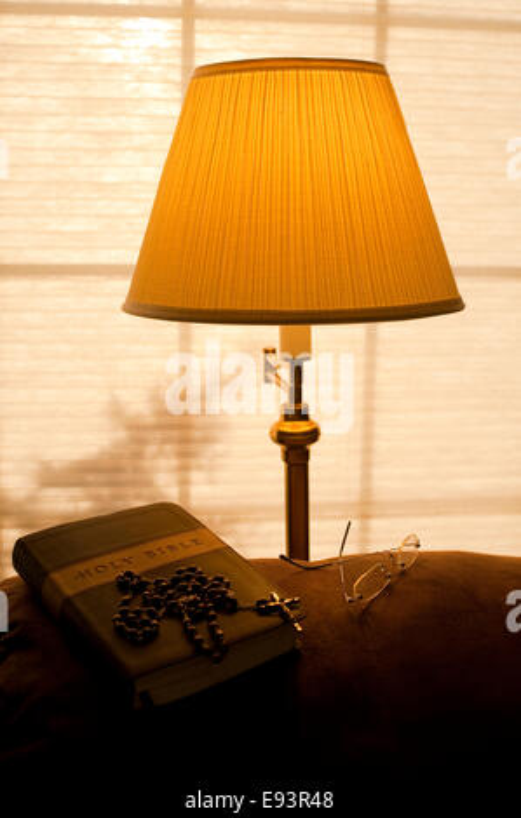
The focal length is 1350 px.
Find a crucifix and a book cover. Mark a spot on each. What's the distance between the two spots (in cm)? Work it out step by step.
Crucifix: at (279, 608), depth ≈ 111.1 cm
Book cover: at (148, 556), depth ≈ 120.5 cm
Gap across the image ≈ 11.9 cm
Depth gap = 120.5 - 111.1 = 9.4 cm
Total distance = √(gap across the image² + depth gap²) = √(11.9² + 9.4²) = 15.2 cm
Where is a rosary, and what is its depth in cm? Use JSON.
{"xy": [187, 608], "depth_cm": 109.6}
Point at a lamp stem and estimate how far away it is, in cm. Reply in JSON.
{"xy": [297, 462], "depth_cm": 139.4}
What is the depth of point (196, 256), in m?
1.127
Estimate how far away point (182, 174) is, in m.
1.157
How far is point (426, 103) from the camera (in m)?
1.805
